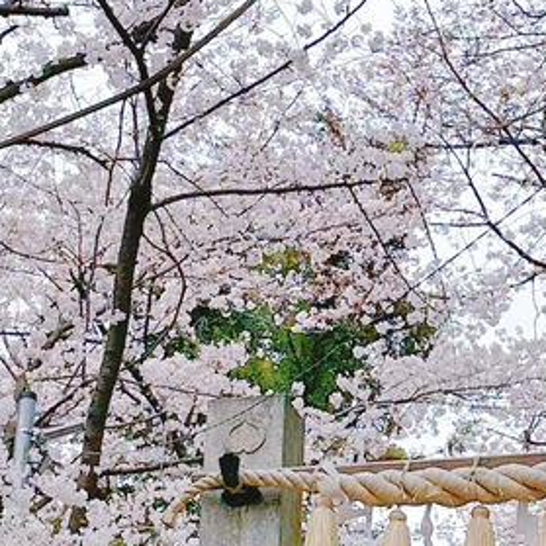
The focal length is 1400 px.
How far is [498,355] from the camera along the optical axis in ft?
30.5

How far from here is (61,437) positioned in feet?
27.6

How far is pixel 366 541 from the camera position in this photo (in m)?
12.1

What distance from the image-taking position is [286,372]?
38.0 feet

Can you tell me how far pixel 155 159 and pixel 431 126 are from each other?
5.11 ft

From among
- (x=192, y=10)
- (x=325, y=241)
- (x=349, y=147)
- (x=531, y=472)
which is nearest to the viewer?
(x=531, y=472)

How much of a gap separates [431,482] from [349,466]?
256 mm

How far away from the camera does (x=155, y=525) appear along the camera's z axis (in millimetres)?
8407

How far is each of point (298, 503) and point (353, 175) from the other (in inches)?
169

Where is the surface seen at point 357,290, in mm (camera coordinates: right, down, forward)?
(637, 132, 10597)

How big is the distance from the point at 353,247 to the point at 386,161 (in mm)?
2263

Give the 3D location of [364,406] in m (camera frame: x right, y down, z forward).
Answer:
(0.59, 0.86, 9.04)

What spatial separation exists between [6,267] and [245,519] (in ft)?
18.4

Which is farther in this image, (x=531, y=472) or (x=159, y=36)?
(x=159, y=36)

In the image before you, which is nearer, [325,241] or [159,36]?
[159,36]

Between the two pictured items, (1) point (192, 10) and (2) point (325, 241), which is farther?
(2) point (325, 241)

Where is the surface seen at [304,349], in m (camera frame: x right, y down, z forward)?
(0.26, 0.65, 11.86)

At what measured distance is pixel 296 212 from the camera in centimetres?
981

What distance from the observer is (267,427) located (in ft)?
13.6

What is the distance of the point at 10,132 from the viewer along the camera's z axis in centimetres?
863

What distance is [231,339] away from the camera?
37.9 ft

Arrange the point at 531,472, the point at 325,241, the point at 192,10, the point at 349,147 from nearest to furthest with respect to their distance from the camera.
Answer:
the point at 531,472, the point at 192,10, the point at 349,147, the point at 325,241

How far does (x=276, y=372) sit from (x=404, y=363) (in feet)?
6.60
